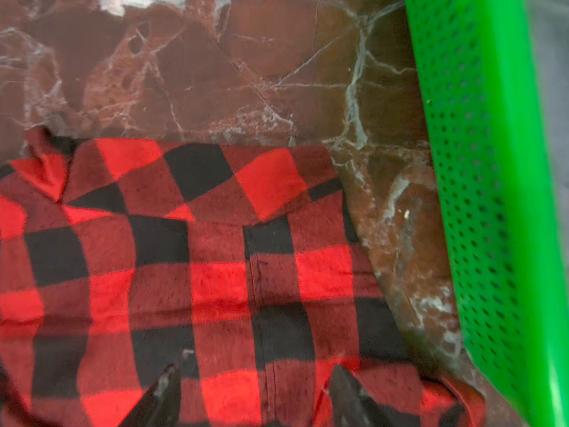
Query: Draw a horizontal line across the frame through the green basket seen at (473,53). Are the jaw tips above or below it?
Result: In the frame, the jaw tips are below the green basket seen at (473,53).
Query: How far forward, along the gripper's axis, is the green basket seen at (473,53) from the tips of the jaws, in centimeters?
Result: About 6.7cm, forward only.
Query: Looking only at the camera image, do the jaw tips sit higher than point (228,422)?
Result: Yes.
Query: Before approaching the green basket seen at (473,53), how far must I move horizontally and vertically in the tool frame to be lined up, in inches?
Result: You'd move 3.8in to the right and 4.0in up.
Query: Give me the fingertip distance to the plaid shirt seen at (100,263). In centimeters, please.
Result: About 14.1cm straight-line.
